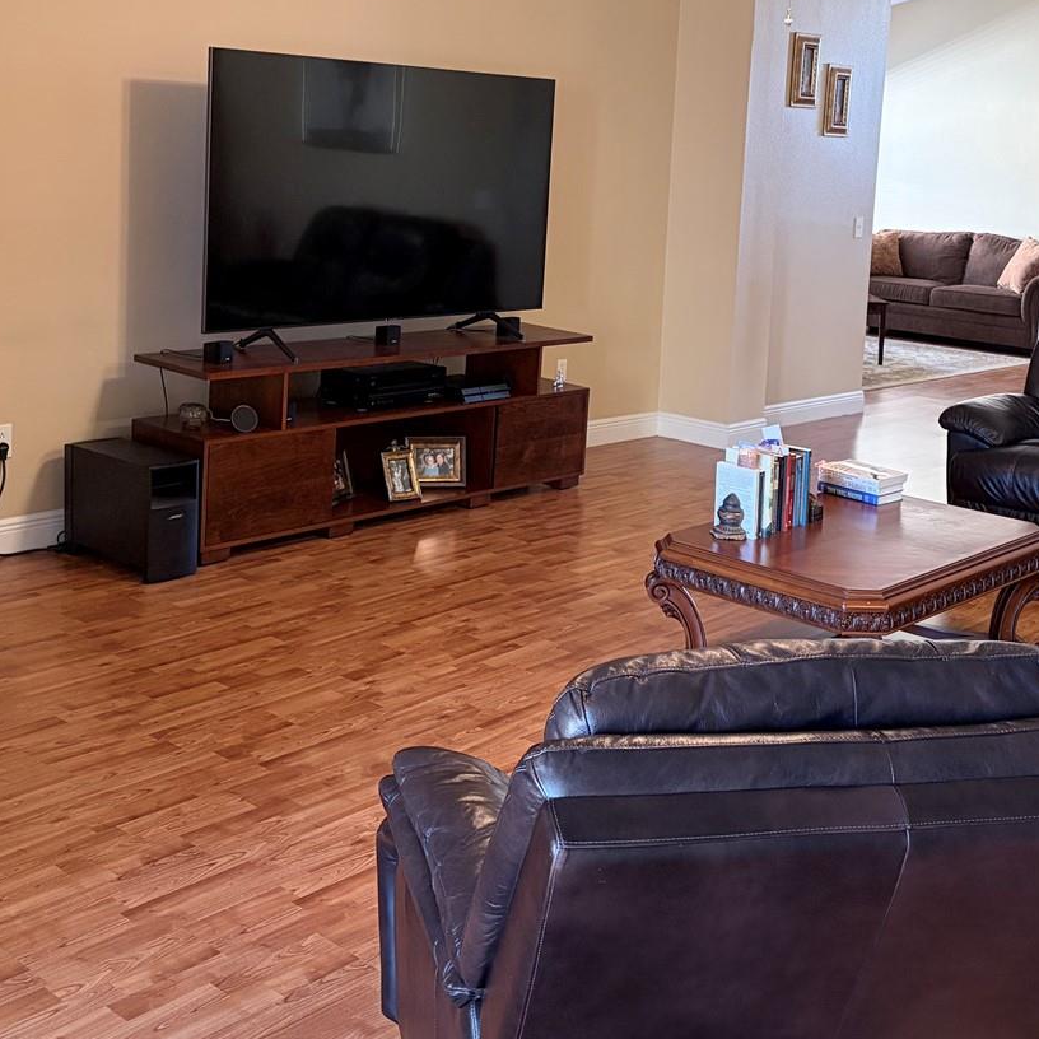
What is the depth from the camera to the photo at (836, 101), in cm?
843.2
